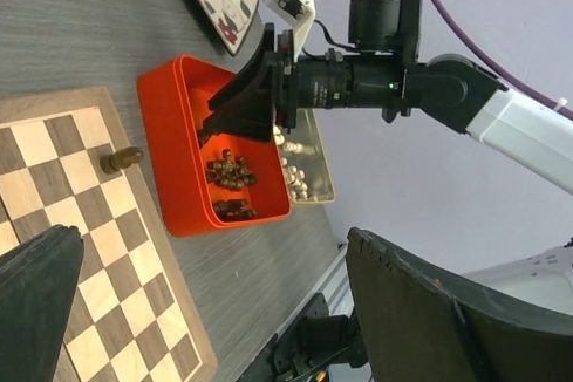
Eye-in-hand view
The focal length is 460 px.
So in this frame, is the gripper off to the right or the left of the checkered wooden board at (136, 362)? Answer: Right
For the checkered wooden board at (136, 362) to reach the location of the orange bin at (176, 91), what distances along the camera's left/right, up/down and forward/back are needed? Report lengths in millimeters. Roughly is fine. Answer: 20 millimeters to the right, then 229 millimeters up, then 106 millimeters forward
